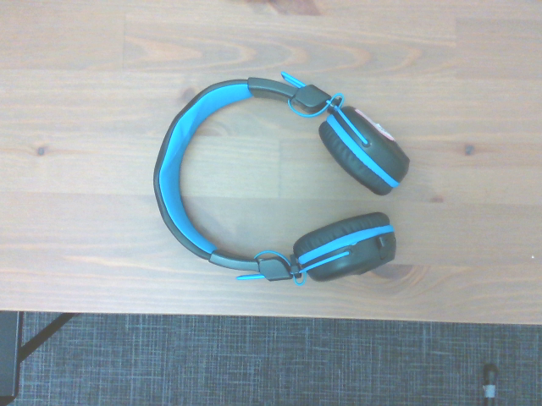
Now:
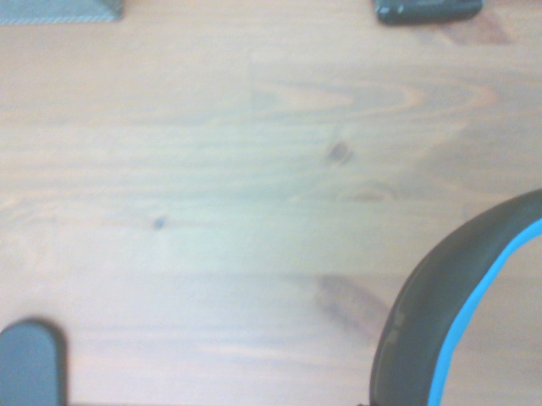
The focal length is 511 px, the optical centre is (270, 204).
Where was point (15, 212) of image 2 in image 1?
out of view
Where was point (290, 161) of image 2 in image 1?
[147, 103]
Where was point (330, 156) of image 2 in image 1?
[181, 99]
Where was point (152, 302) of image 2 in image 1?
[31, 214]
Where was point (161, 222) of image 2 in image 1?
[43, 149]
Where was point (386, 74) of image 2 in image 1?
[224, 36]
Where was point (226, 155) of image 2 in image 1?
[96, 96]
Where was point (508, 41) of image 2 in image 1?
[320, 12]
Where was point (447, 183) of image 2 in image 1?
[271, 124]
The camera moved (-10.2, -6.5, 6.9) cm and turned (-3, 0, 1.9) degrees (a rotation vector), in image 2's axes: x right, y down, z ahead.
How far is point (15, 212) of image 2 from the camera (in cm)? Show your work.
In image 1: out of view, so can't triangulate
Depth ~ 30.6 cm
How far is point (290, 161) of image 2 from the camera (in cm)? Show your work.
In image 1: (147, 103)
Lens distortion: small
With the camera's turn undone = (147, 103) rotated by (3, 0, -1.9) degrees = (142, 79)
Parallax in x = 142 - 290 = -148 px
Pixels from centre = 142 - 270 = -128 px
Depth = (focal length * move right - pixels from centre * move ahead) / parallax = (511 * (-10.2) - (-128) * 6.9) / (-148) = (-5212.2 - (-883.2)) / (-148) = -4329 / (-148) = 29.2 cm
